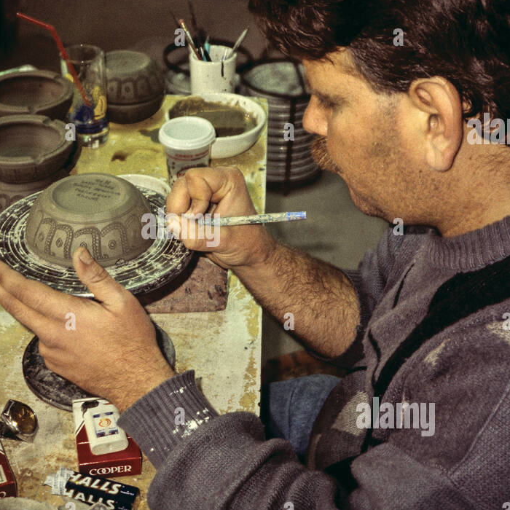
Which of these is closer to the viewer: the paintbrush near x=249, y=218 or the drinking glass with red straw?
=> the paintbrush
If you measured from the camera, would the spot at x=371, y=488 or the spot at x=350, y=443 be closer?
=> the spot at x=371, y=488
camera to the spot at x=467, y=216 distance pls
Roughly is fine.
=> 85 cm
I'd like to know the distance between the drinking glass with red straw near x=61, y=53 and the spot at x=371, y=488. Roughly is fine.
=> 77 cm
Estimate the distance between the camera and the spot at x=94, y=309. Roughly is fine.
=> 90 cm
